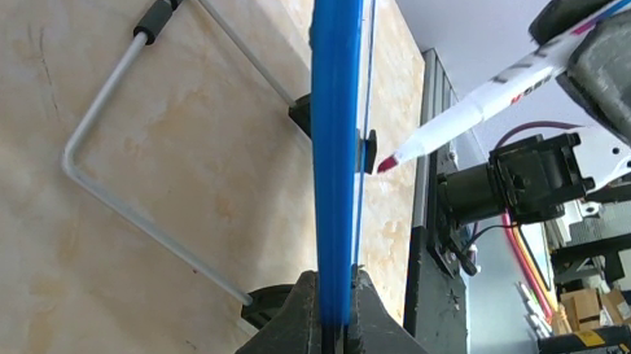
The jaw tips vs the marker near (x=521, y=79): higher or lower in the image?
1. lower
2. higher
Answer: 1. lower
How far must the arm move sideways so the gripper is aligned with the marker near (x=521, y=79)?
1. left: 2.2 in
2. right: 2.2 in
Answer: 2. right: 2.2 in
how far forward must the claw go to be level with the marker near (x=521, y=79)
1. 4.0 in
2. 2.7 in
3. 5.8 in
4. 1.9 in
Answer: 4. 1.9 in
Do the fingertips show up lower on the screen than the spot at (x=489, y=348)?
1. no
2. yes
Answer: 1. no
